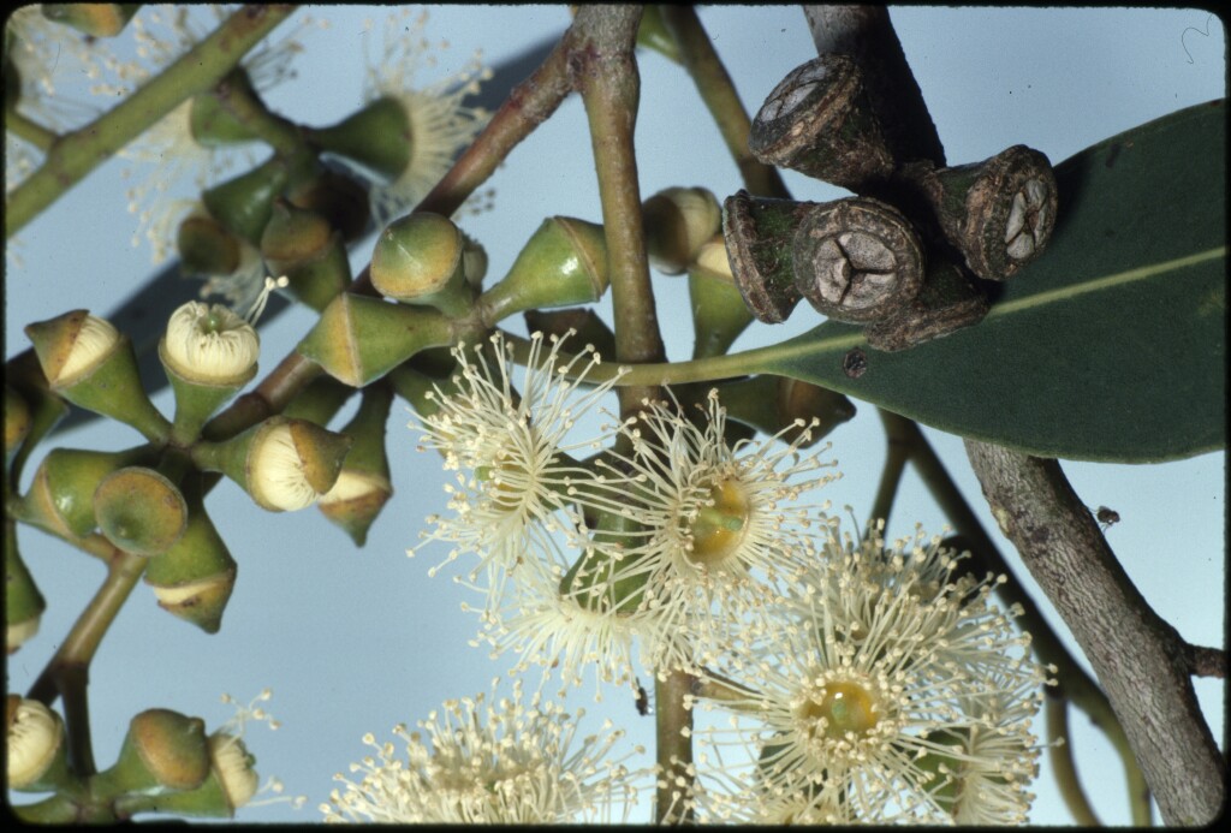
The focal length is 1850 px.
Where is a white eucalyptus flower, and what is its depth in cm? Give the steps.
Pixel: (885, 696)
Edges: (703, 701), (1035, 707)
Apparent size = sqrt((1035 - 703)^2 + (707 - 701)^2) = 332 px
Real size ≈ 2.6 cm
Depth = focal length * real size / apparent size = 1850 * 2.6 / 332 = 14.5 cm
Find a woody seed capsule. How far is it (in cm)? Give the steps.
Pixel: (822, 125)
Edges: (773, 90), (890, 173)
Apparent size = sqrt((890 - 773)^2 + (173 - 90)^2) = 143 px
Real size ≈ 1.0 cm
Depth = focal length * real size / apparent size = 1850 * 1.0 / 143 = 12.9 cm
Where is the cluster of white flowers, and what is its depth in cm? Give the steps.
Pixel: (732, 601)
Edges: (427, 414), (1028, 783)
Apparent size = sqrt((1028 - 427)^2 + (783 - 414)^2) = 705 px
Real size ≈ 5.6 cm
Depth = focal length * real size / apparent size = 1850 * 5.6 / 705 = 14.7 cm
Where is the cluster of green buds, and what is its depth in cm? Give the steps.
Pixel: (160, 466)
Edges: (12, 492), (386, 404)
Apparent size = sqrt((386 - 12)^2 + (492 - 404)^2) = 384 px
Real size ≈ 3.0 cm
Depth = focal length * real size / apparent size = 1850 * 3.0 / 384 = 14.5 cm
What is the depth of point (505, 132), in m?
0.15
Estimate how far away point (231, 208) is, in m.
0.17
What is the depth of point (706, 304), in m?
0.15
